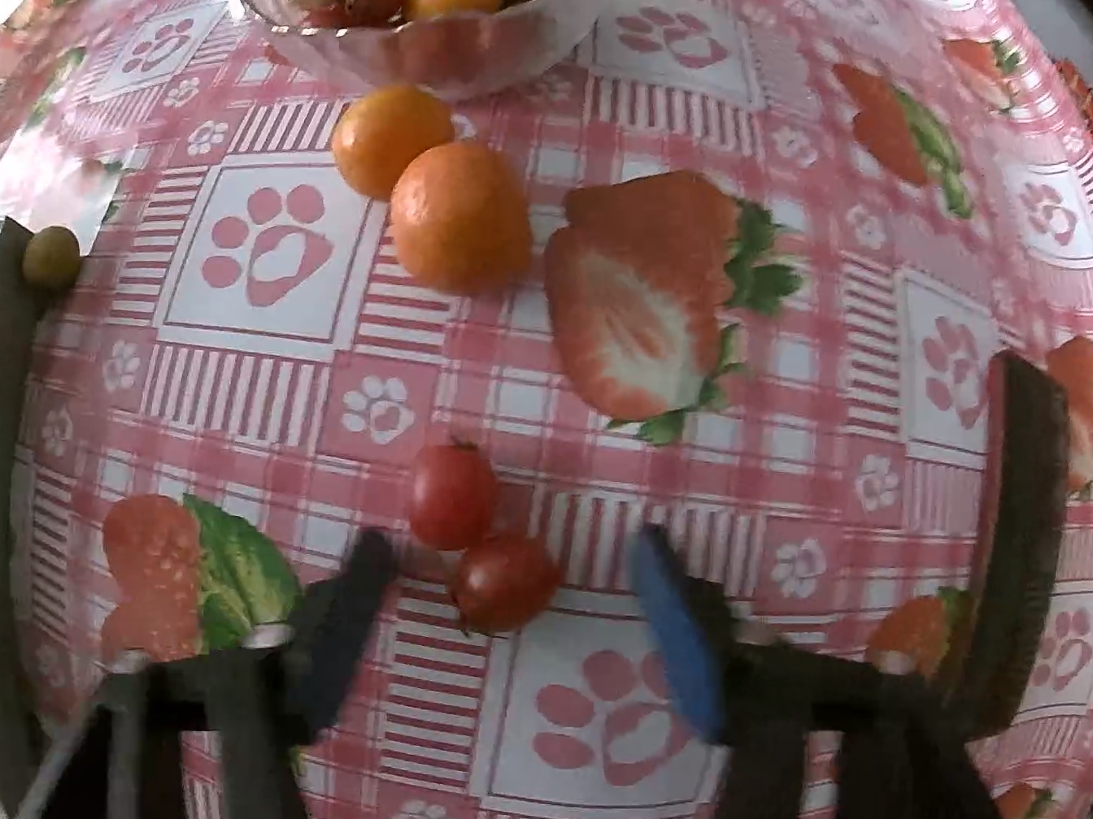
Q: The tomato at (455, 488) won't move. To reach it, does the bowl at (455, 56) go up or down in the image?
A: Down
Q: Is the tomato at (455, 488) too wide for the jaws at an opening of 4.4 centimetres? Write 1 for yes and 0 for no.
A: 0
